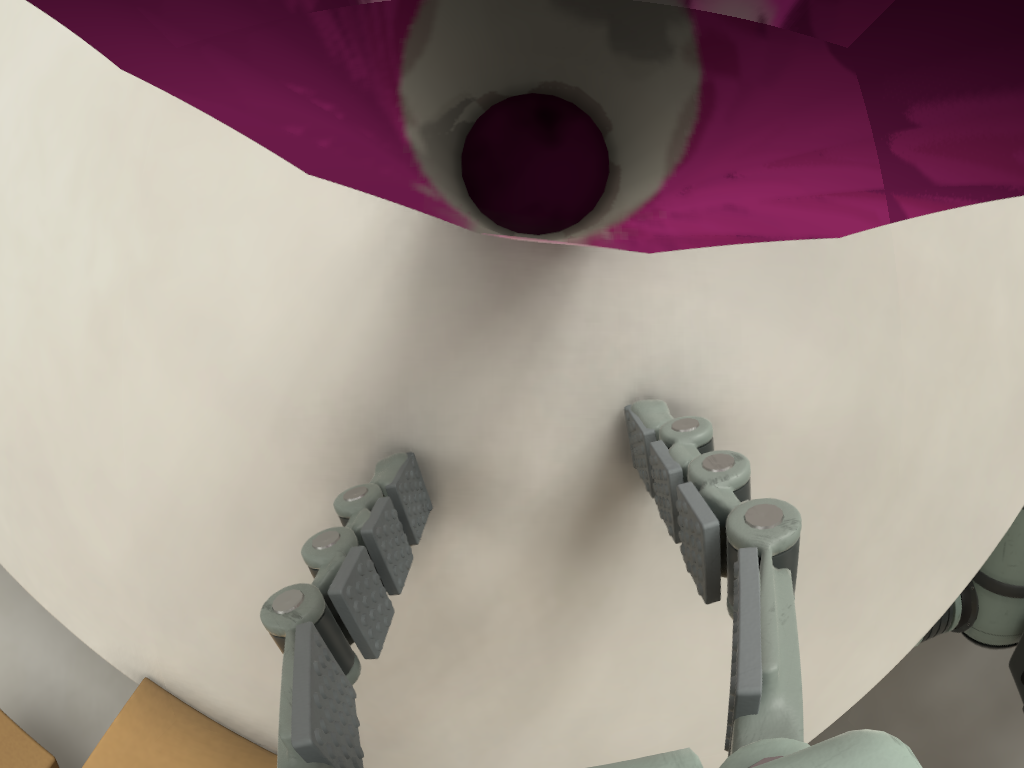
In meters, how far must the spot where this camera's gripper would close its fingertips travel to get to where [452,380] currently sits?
0.039

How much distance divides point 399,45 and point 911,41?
0.067 m

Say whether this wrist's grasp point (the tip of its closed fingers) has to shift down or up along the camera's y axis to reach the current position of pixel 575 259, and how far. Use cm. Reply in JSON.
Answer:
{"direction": "up", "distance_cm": 6.7}

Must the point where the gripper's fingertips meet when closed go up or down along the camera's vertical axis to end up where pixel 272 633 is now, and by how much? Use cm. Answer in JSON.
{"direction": "down", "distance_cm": 2.2}

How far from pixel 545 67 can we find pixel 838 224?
121mm

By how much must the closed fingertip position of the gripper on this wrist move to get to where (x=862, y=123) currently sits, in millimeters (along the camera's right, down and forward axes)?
(20, -48, -122)

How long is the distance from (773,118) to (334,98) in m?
0.045

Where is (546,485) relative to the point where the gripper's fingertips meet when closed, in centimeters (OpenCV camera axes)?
(0.8, 0.5, 1.8)

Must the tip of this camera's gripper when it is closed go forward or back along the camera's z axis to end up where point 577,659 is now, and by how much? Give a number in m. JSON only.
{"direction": "forward", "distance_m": 0.043}

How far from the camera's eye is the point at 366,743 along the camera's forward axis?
0.707 feet

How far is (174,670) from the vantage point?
0.209 meters

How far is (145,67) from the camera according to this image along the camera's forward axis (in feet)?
0.040

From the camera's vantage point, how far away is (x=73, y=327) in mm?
152

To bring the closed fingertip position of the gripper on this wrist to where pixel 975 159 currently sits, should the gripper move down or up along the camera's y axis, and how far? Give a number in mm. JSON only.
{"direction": "up", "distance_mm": 39}

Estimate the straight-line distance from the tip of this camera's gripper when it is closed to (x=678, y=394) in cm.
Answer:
5.7

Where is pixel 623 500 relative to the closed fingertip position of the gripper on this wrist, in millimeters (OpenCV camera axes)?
(35, 11, 20)

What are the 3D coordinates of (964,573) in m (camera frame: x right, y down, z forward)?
(0.254, 0.106, 0.182)

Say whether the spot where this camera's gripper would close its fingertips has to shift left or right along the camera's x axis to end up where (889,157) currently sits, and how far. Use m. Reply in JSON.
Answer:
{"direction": "right", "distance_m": 0.017}

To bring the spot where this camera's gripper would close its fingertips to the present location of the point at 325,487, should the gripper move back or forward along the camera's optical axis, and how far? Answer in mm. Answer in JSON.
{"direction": "forward", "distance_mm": 21}

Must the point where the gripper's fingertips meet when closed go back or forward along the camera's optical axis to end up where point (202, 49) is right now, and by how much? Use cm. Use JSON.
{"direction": "back", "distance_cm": 12.9}
